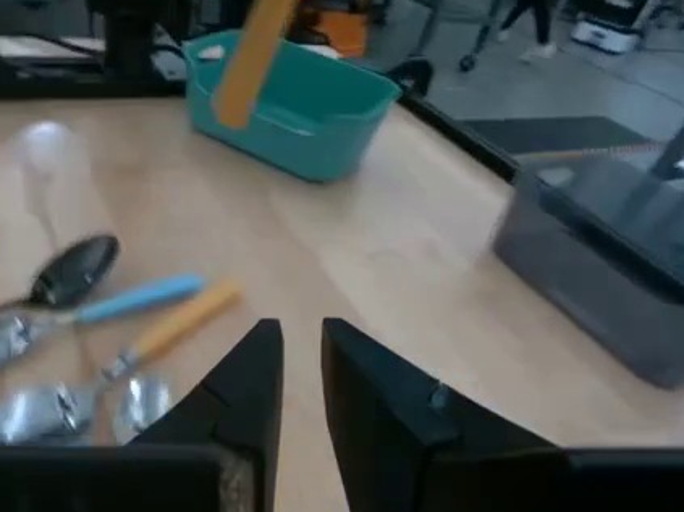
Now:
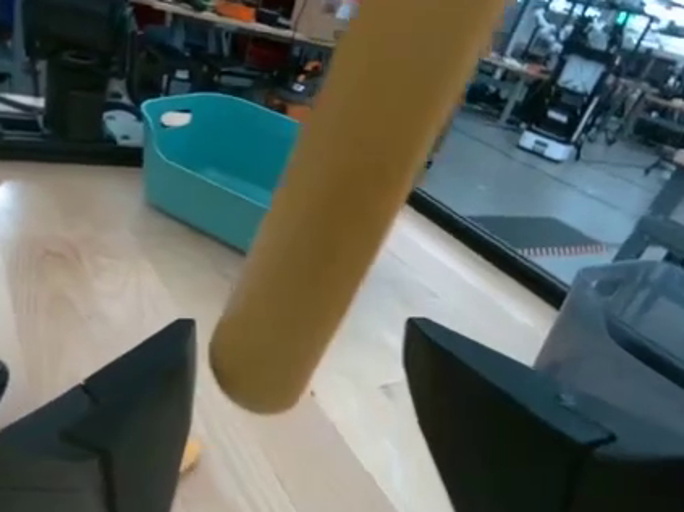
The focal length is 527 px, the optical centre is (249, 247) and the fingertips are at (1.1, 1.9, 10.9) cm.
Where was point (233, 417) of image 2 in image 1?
[259, 267]
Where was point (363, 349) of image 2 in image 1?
[359, 229]
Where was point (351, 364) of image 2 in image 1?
[349, 238]
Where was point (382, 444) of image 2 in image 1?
[363, 288]
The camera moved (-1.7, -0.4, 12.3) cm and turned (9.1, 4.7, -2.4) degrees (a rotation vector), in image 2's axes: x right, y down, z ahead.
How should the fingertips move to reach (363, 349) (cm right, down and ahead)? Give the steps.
In image 1: (359, 229)
Lens distortion: small
With the camera's turn undone = (359, 229) rotated by (-9.1, -4.7, 2.4) degrees = (314, 316)
Disparity in x = 314 - 363 = -49 px
Pixels from centre = 314 - 249 = 65 px
Depth = (focal length × move right - pixels from centre × move ahead) / disparity = (527 × (-1.7) - 65 × 12.3) / (-49) = (-895.9 - 799.5) / (-49) = -1695.4 / (-49) = 34.6 cm
Right of the camera = (x - centre x) × depth / focal length = (363 - 249) × 34.6 / 527 = 7.5 cm
Down from the camera = (y - centre y) × depth / focal length = (349 - 247) × 34.6 / 527 = 6.7 cm
From the fingertips = (right, down, depth) - fingertips = (7.5, 6.7, 34.6) - (1.1, 1.9, 10.9) = (6.4, 4.8, 23.7) cm
Would the fingertips close on that exact spot? no
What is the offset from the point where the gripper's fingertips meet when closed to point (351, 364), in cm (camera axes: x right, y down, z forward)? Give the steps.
In image 1: (349, 238)
Lens distortion: small
With the camera's turn undone = (349, 238) rotated by (-9.1, -4.7, 2.4) degrees = (304, 325)
Disparity in x = 304 - 351 = -47 px
Pixels from centre = 304 - 249 = 55 px
Depth = (focal length × move right - pixels from centre × move ahead) / disparity = (527 × (-1.7) - 55 × 12.3) / (-47) = (-895.9 - 676.5) / (-47) = -1572.4 / (-47) = 33.5 cm
Right of the camera = (x - centre x) × depth / focal length = (351 - 249) × 33.5 / 527 = 6.5 cm
Down from the camera = (y - centre y) × depth / focal length = (364 - 247) × 33.5 / 527 = 7.4 cm
From the fingertips = (right, down, depth) - fingertips = (6.5, 7.4, 33.5) - (1.1, 1.9, 10.9) = (5.4, 5.5, 22.6) cm
Would the fingertips close on that exact spot? no
